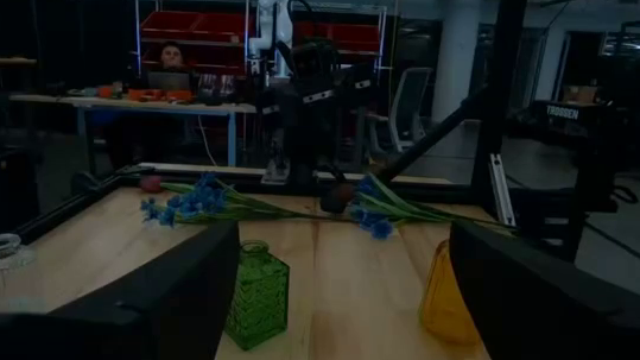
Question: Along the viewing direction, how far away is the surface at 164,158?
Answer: 3.474 m

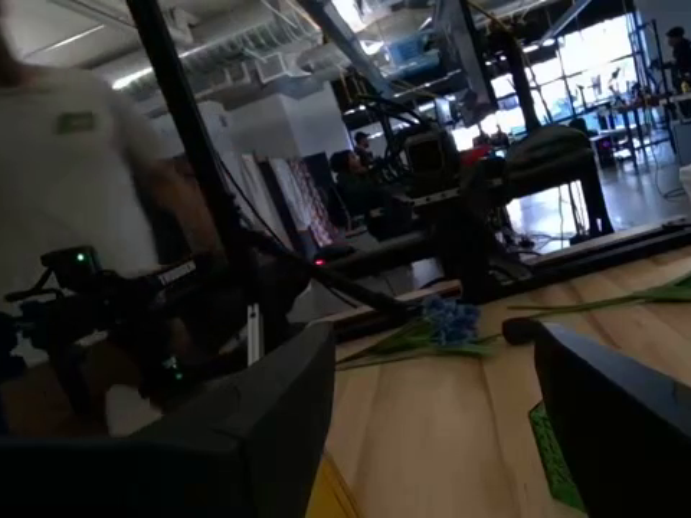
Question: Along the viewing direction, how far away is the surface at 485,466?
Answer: 0.376 m

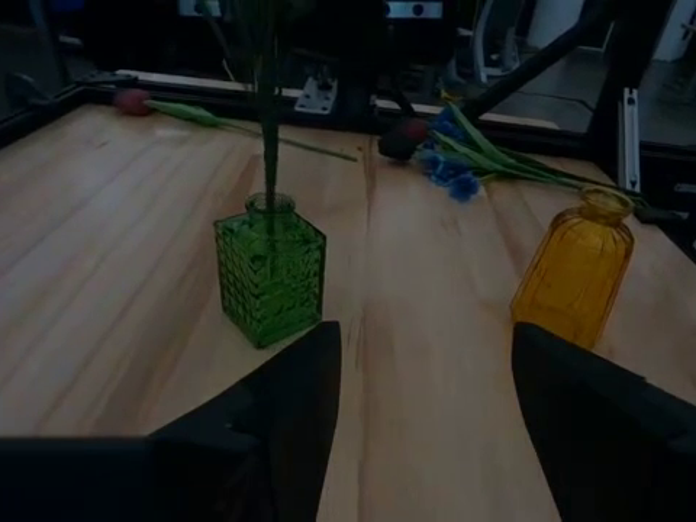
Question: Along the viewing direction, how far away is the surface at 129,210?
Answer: 0.439 m

